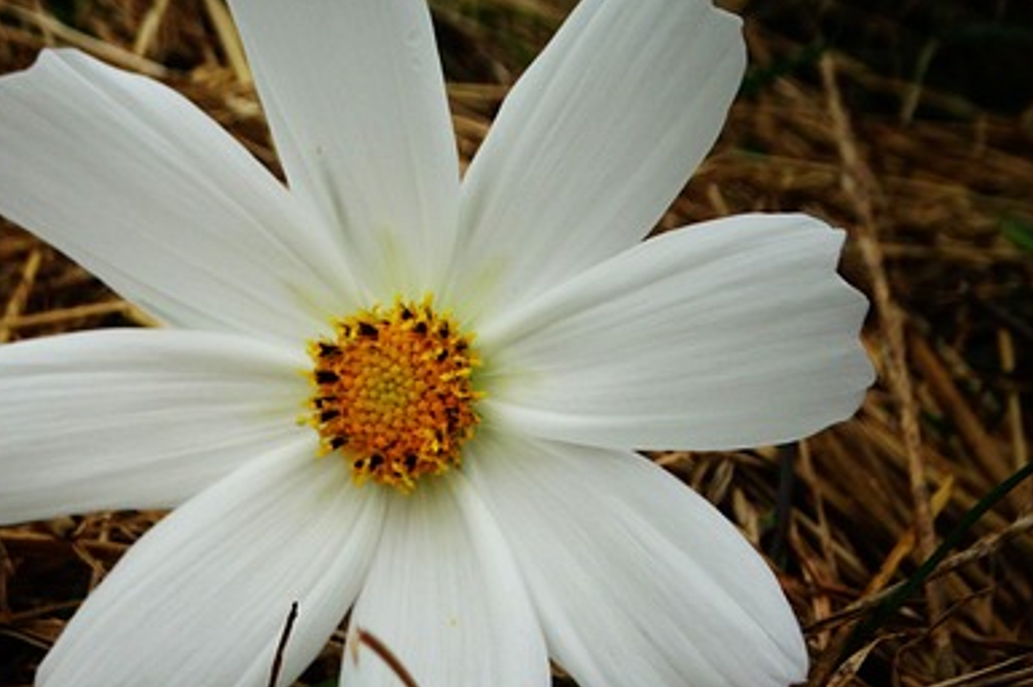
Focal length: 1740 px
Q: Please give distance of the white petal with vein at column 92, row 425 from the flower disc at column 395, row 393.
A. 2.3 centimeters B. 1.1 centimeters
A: A.
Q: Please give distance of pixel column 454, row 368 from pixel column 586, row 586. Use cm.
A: 1.9 centimeters
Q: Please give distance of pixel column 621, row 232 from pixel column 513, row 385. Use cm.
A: 1.4 centimeters
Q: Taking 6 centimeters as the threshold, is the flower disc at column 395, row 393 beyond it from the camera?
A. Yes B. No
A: A.
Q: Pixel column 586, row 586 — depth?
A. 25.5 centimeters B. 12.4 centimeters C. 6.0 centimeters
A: B.
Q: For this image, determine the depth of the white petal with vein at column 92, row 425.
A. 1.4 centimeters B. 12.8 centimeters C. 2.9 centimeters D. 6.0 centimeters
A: B.
